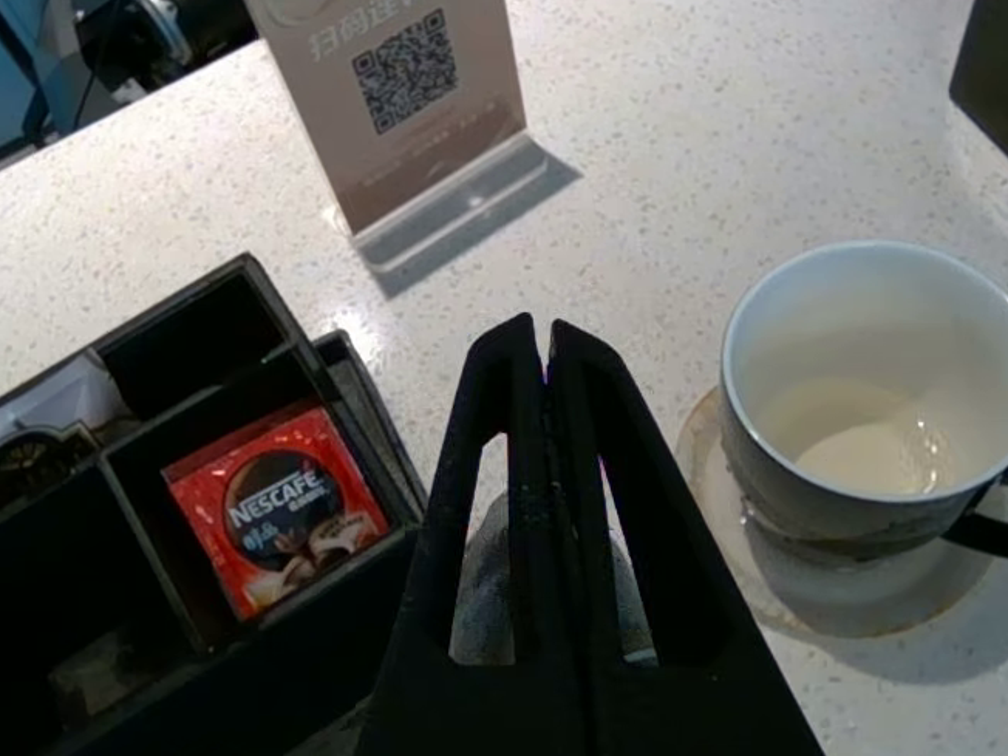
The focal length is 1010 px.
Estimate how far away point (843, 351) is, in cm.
34.3
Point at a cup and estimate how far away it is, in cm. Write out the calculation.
Pixel: (824, 509)
Edge pixels: (907, 245), (914, 548)
Apparent size = sqrt((914 - 907)**2 + (548 - 245)**2) = 303 px
Real size ~ 9.4 cm
Depth = focal length * real size / apparent size = 1010 * 9.4 / 303 = 31.3 cm
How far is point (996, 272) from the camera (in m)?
0.414
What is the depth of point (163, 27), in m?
1.216
